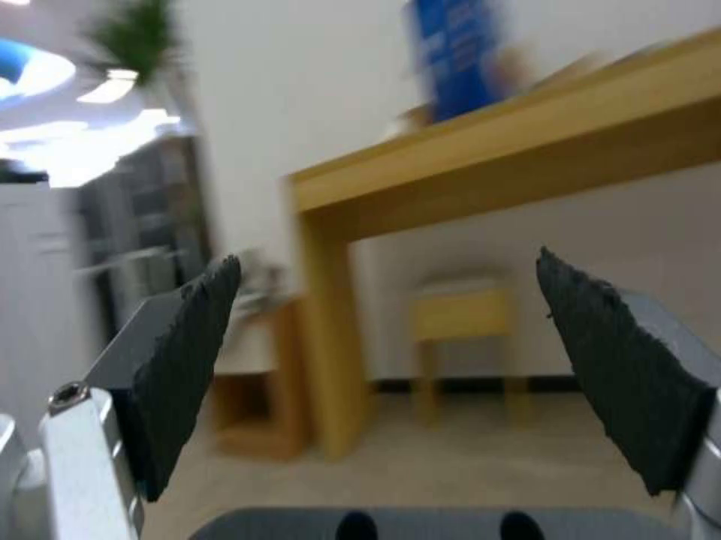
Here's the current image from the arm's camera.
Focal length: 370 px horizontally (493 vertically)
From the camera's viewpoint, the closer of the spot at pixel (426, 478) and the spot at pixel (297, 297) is the spot at pixel (426, 478).
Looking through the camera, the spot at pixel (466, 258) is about 150 centimetres away.
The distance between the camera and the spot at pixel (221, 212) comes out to 207 centimetres.
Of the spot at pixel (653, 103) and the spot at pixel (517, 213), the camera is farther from the spot at pixel (517, 213).
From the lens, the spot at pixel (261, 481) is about 131 centimetres away.
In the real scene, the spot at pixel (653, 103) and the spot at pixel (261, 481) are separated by 142 centimetres, point to point.
